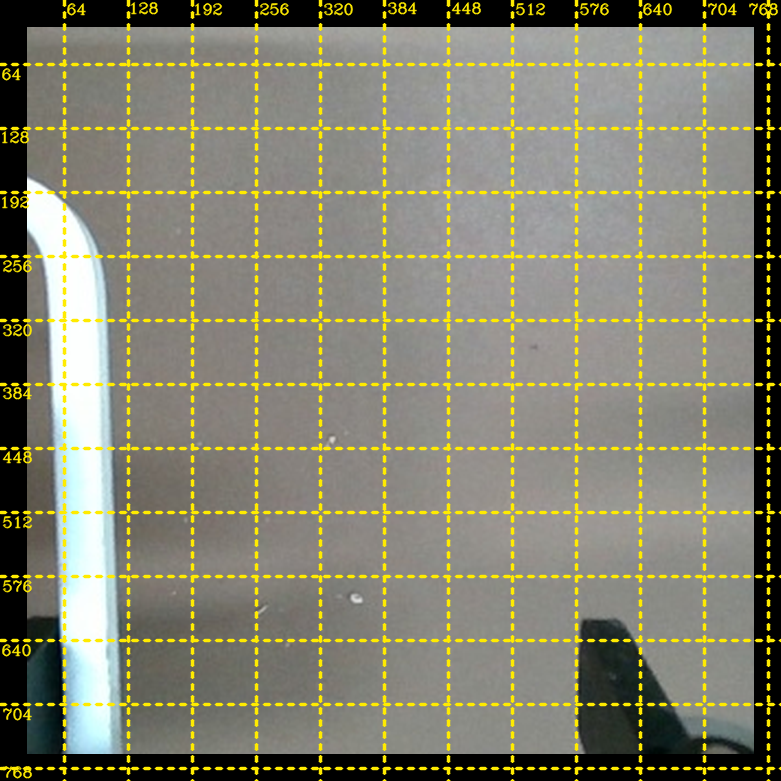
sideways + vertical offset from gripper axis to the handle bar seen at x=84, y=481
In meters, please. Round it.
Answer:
left by 0.04 m, then up by 0.05 m
